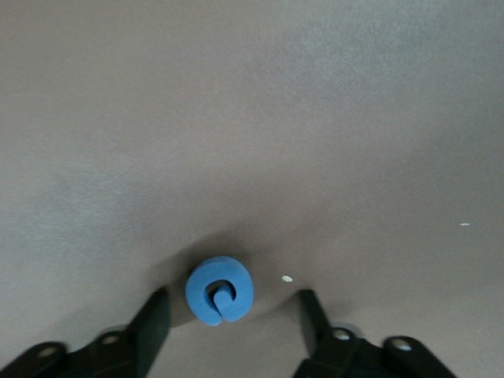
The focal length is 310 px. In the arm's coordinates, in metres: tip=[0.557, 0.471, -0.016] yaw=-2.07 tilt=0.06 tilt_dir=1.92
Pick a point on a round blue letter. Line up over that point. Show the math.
Round blue letter: pixel (220, 290)
Going straight down, the gripper lands at: (233, 301)
Error right in the image ≈ -0.003 m
Error up in the image ≈ 0.019 m
Image right, in the arm's axes = (cos(yaw), sin(yaw)) = (cos(-2.07), sin(-2.07)) = (-0.479, -0.878)
Image up, in the arm's axes = (-sin(yaw), cos(yaw)) = (0.878, -0.479)
Move = error right · image right + error up · image up = -0.003 · (-0.479, -0.878) + 0.019 · (0.878, -0.479) = (0.018, -0.006) m
Goal = tip + move = (0.557, 0.471) + (0.018, -0.006) = (0.575, 0.465) m
Distance to move = √(0.018² + (-0.006)²) = 0.019 m
Lined up before moving (within 0.02 m)? 0.019 < 0.02, so yes
